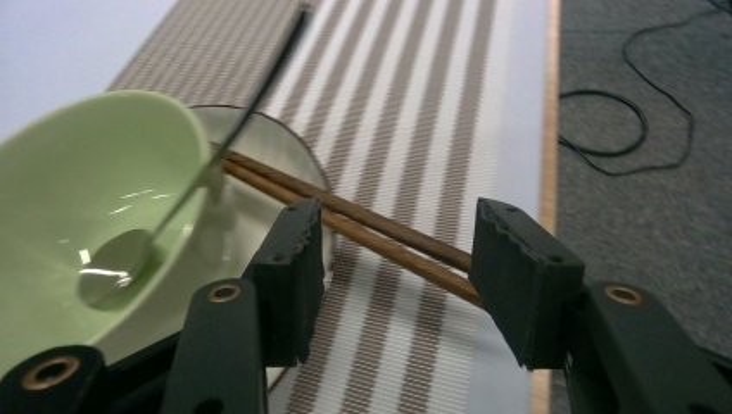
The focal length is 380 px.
is the camera less than 0.17 m away from the spot at (292, 78)
Reply YES or NO.
Answer: NO
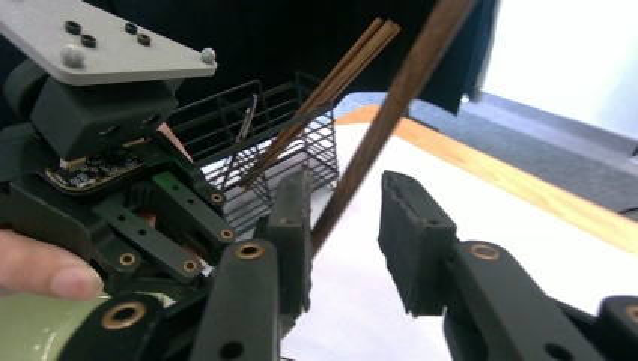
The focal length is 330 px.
is the camera less than 0.22 m away from the spot at (179, 236)
Reply YES or NO.
Answer: YES
